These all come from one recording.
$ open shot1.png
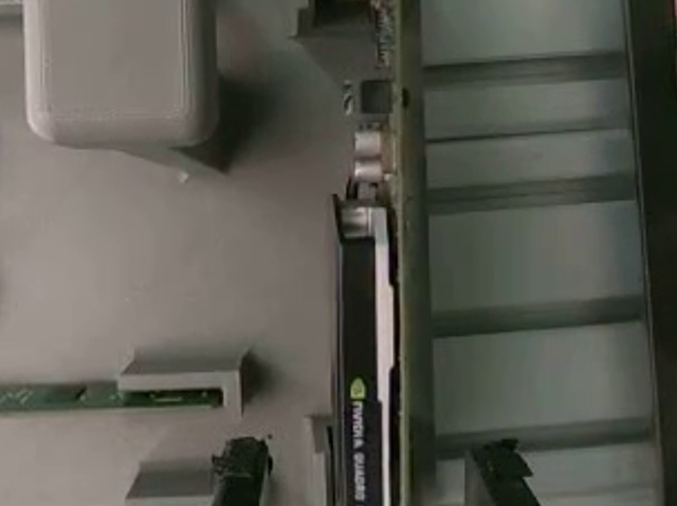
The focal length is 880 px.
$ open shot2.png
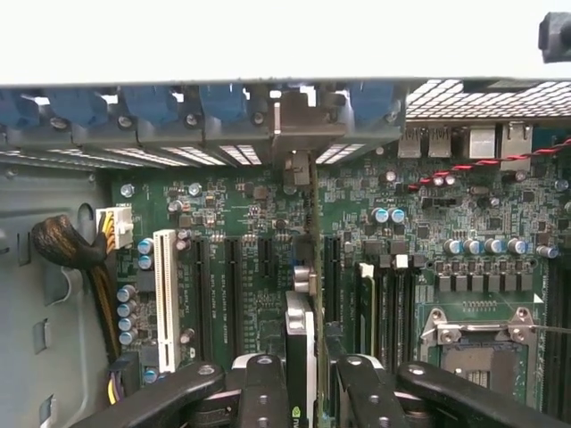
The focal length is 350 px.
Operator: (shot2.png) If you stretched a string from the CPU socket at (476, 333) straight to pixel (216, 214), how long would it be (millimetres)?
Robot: 182 millimeters
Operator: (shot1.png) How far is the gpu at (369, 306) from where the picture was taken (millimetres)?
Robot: 202 millimeters
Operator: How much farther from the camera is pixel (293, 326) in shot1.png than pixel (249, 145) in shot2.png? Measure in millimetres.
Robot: 158 millimeters
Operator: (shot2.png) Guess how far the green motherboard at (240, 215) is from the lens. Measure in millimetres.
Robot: 218 millimeters
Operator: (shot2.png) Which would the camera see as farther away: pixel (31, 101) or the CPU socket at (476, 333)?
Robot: the CPU socket at (476, 333)
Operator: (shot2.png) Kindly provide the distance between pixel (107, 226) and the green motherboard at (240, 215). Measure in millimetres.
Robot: 75 millimeters
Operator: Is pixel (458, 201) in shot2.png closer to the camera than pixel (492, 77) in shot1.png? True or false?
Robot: true
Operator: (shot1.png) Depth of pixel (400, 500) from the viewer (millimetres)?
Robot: 208 millimeters
